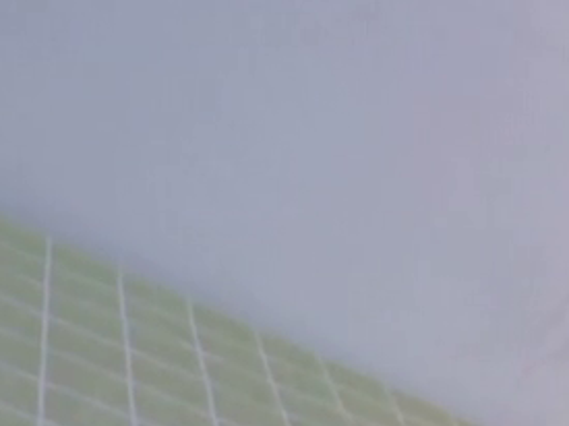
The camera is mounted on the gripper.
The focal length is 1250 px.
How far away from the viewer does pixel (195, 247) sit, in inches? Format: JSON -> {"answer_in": 29.5}
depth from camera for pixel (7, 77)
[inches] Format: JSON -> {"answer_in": 27.8}
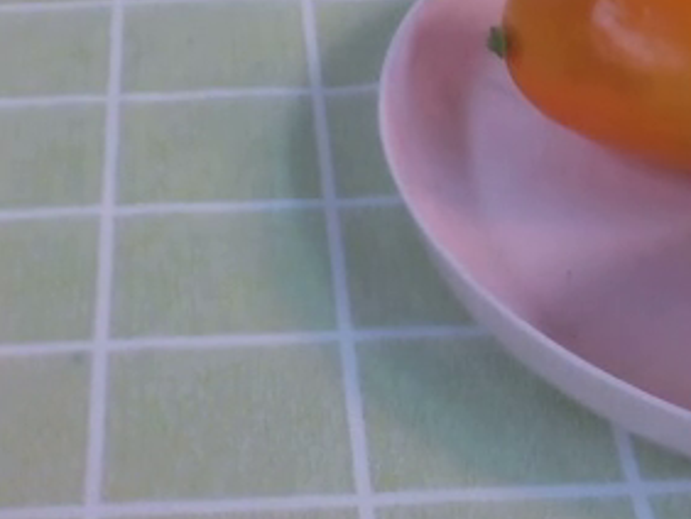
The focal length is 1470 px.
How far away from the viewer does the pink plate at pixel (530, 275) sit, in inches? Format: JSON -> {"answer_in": 11.6}
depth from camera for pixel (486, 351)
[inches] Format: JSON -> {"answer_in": 11.1}
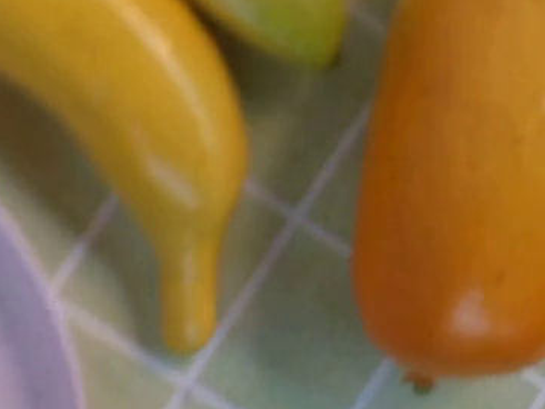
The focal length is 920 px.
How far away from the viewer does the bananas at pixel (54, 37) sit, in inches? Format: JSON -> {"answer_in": 7.2}
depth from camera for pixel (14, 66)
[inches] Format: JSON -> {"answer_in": 7.4}
